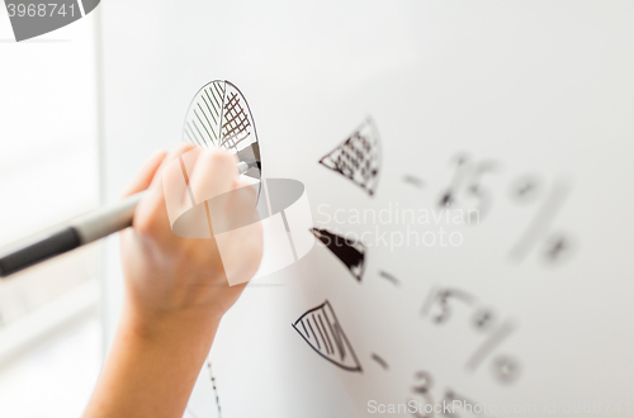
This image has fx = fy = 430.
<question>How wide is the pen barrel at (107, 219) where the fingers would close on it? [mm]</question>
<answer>I'd put it at 14mm.</answer>
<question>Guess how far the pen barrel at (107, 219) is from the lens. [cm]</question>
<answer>Depth: 23cm.</answer>
